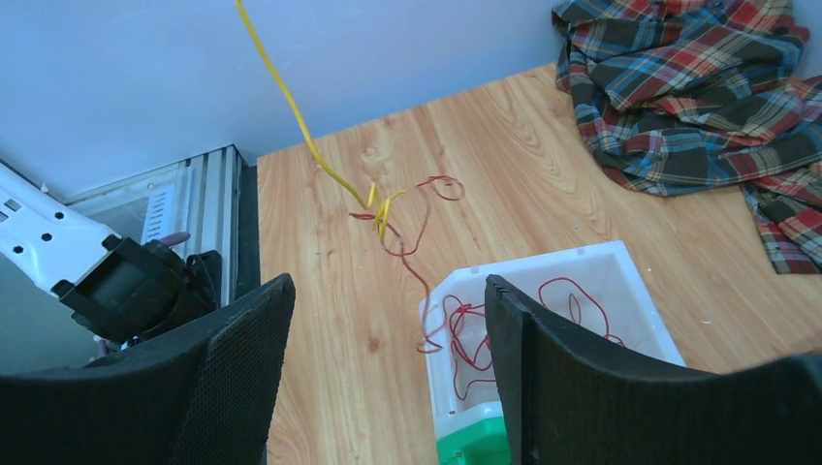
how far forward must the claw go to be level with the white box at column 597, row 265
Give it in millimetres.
120 millimetres
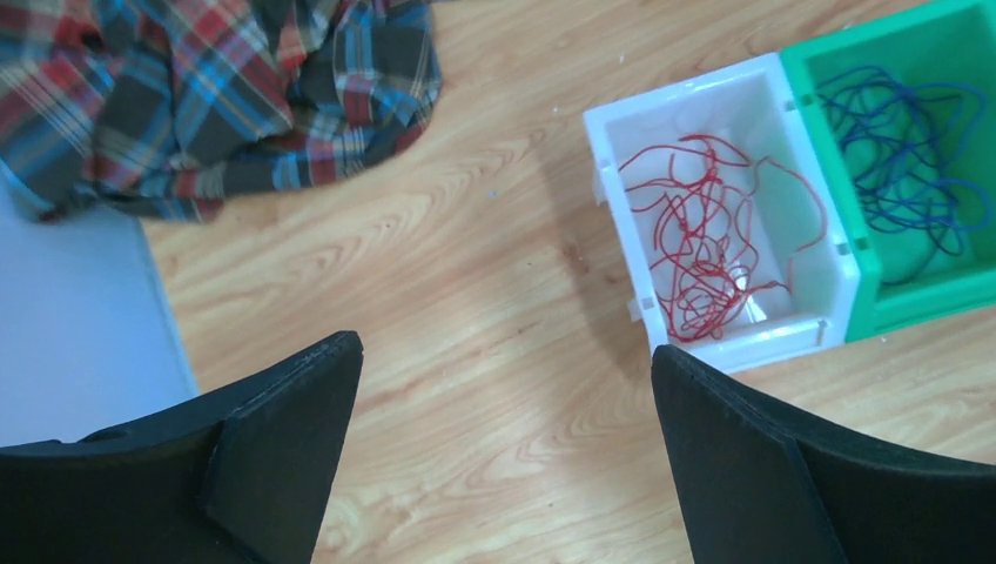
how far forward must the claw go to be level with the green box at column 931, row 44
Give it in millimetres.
242 millimetres
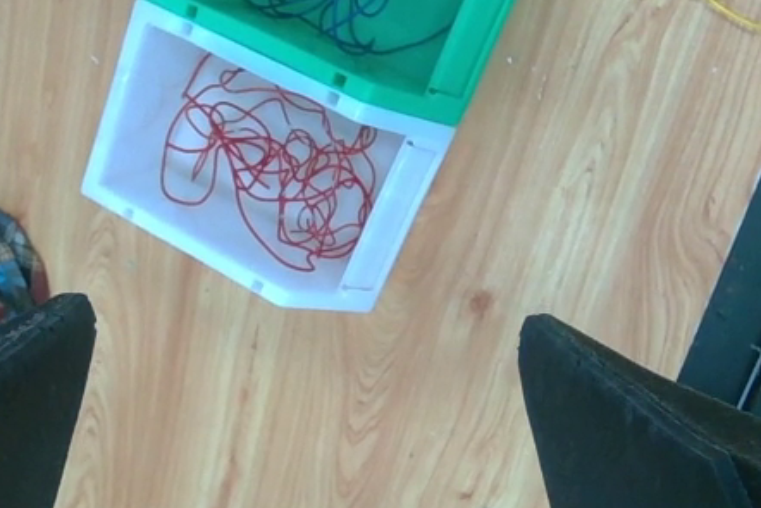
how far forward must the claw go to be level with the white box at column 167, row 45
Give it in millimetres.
265 millimetres
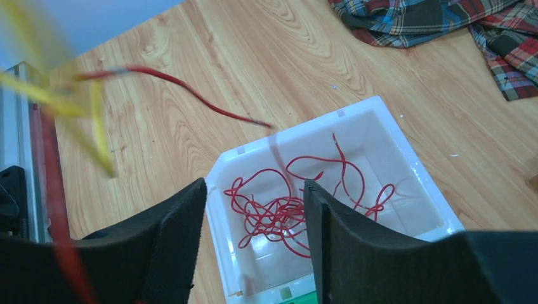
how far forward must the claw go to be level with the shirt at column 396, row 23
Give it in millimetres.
247 millimetres
